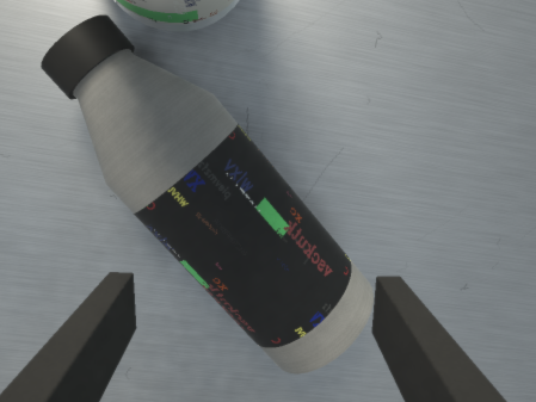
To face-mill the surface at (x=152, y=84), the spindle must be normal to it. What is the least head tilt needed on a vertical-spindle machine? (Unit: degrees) 45
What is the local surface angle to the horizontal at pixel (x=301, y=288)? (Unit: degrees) 12
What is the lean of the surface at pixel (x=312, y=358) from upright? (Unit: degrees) 70
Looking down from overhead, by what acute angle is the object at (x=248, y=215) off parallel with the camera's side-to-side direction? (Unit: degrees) 51
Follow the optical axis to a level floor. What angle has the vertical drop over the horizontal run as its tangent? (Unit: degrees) 75
